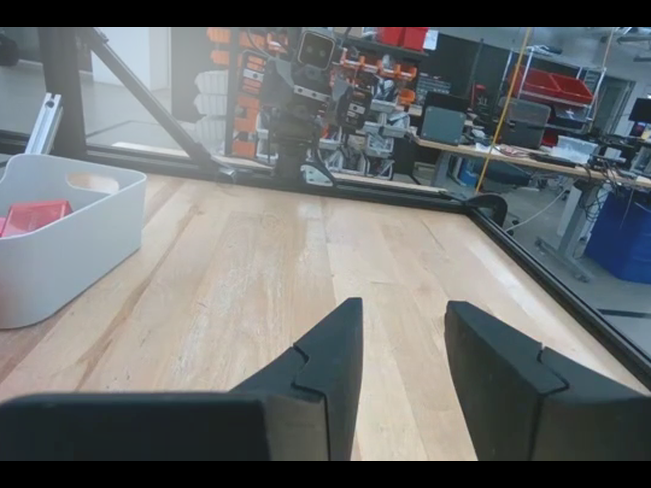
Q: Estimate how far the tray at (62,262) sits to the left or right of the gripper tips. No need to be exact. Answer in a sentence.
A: That's 10 inches left.
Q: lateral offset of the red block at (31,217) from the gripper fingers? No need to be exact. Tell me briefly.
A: Roughly 11 inches left.
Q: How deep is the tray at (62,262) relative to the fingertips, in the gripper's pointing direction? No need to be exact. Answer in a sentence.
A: I'd say 7 inches.
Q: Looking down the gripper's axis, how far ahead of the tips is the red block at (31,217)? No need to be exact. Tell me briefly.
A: 8 inches along the approach axis.
